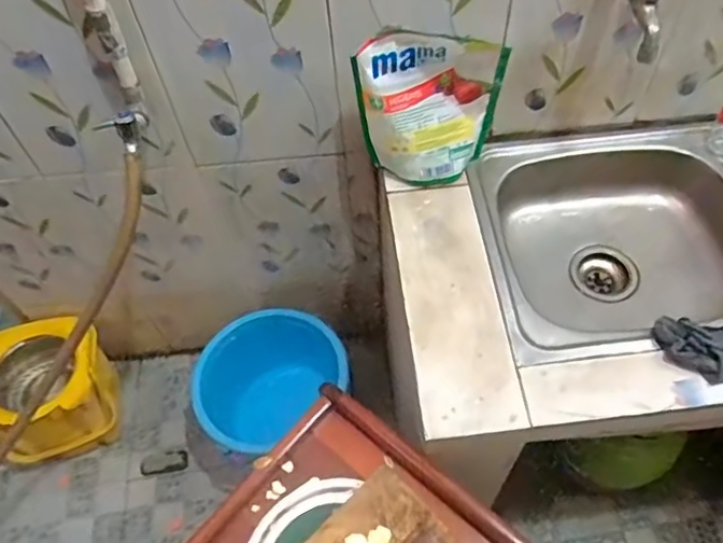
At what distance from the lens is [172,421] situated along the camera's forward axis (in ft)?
4.777

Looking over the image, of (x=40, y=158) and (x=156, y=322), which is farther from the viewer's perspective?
(x=156, y=322)

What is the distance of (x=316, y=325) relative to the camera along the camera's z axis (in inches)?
49.01

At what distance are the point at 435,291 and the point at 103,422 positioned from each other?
0.908m

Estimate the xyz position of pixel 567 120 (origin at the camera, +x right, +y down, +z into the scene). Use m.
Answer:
(0.340, -0.249, 0.983)

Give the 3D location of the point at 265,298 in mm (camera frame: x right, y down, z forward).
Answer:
(-210, 60, 1345)

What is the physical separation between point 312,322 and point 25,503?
0.772 metres

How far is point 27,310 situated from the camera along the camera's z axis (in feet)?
4.386

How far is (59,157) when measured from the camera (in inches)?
38.50

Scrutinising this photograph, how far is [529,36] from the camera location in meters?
0.842

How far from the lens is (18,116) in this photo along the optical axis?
3.009ft

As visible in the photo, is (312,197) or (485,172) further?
(312,197)

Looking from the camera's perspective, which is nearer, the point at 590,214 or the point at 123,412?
the point at 590,214

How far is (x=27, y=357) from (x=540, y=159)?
3.886ft

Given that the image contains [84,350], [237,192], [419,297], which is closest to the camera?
[419,297]

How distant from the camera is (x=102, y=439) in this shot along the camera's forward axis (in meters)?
1.455

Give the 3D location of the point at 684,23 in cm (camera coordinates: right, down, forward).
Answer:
(46.4, -35.6, 84.8)

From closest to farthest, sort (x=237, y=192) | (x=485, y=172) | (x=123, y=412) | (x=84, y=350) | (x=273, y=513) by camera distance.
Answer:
(x=273, y=513), (x=485, y=172), (x=237, y=192), (x=84, y=350), (x=123, y=412)

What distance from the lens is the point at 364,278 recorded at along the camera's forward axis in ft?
4.315

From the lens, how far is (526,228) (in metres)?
0.986

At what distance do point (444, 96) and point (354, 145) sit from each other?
0.195m

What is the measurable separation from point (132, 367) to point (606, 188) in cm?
120.4

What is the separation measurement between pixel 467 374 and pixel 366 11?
0.493m
